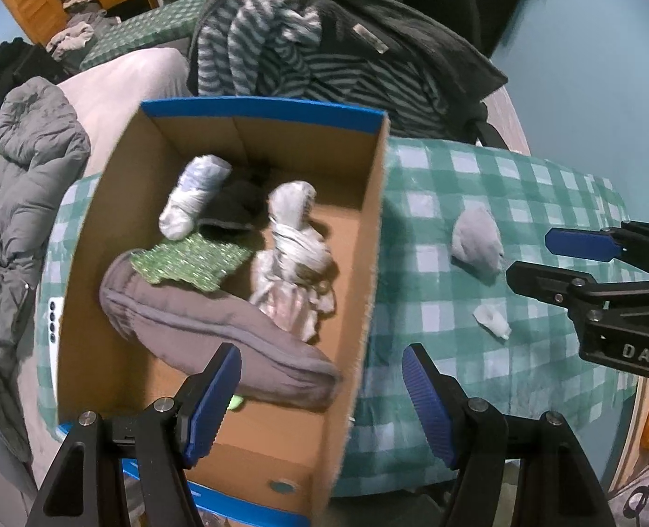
- what is distance of the point at column 165, row 198 to the camera
Give it in centimetres. Roughly is fine.
- about 28cm
- what is distance of the point at column 327, row 60 to the camera
Give it in centimetres. Roughly is fine.
- about 40cm
- what is distance of the point at column 96, row 296 to the camera
Give it in centimetres. Roughly is fine.
- about 20cm
- what is distance of the point at column 523, row 281 to the camera
Give it in centimetres. Roughly is fine.
- about 13cm
- what is distance of the point at column 74, row 307 to the camera
Give it in centimetres. Roughly is fine.
- about 17cm
